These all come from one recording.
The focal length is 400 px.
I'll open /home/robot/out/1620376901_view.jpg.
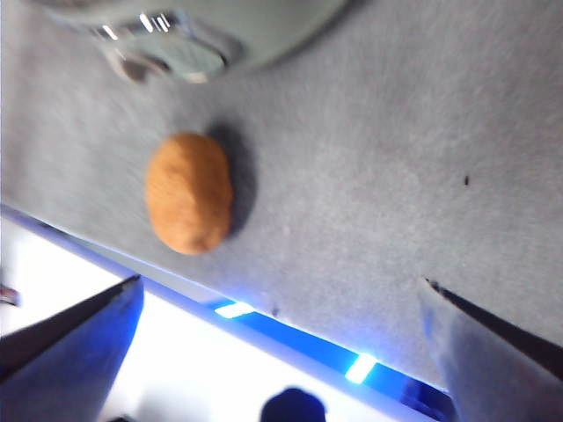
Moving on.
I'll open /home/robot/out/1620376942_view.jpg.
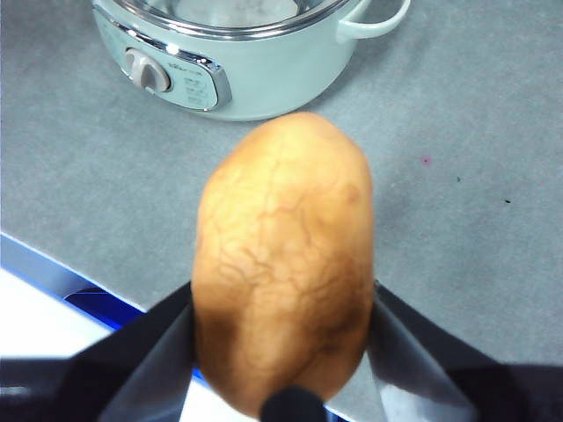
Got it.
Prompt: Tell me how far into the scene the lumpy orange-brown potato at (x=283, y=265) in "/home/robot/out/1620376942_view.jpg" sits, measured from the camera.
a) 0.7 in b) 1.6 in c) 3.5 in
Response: c) 3.5 in

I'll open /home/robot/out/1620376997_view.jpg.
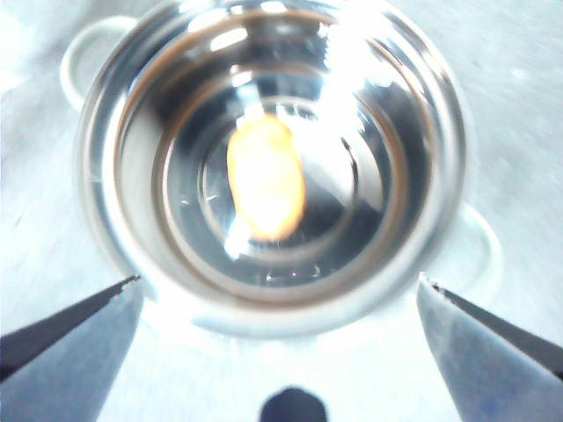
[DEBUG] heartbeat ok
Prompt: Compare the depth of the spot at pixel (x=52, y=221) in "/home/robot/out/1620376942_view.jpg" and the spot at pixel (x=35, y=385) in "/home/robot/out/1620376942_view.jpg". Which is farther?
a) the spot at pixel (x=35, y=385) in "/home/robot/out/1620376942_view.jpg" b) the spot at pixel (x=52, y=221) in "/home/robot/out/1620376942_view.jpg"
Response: b) the spot at pixel (x=52, y=221) in "/home/robot/out/1620376942_view.jpg"

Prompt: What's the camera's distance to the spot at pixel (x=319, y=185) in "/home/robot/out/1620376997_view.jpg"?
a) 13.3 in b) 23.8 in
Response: a) 13.3 in

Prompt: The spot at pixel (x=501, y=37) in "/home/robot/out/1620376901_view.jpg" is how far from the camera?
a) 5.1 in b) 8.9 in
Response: b) 8.9 in

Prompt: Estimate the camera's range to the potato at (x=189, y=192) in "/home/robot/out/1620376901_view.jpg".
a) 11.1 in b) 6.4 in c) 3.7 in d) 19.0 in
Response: a) 11.1 in

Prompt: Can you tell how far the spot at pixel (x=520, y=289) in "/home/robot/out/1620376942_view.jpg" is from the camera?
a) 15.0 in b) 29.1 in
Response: a) 15.0 in

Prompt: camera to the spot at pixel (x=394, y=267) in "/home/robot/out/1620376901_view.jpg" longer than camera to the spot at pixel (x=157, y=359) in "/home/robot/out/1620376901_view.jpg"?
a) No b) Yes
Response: b) Yes

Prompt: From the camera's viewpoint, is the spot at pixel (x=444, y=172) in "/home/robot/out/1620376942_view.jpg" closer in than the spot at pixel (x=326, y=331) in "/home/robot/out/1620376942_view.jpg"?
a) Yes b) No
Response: b) No

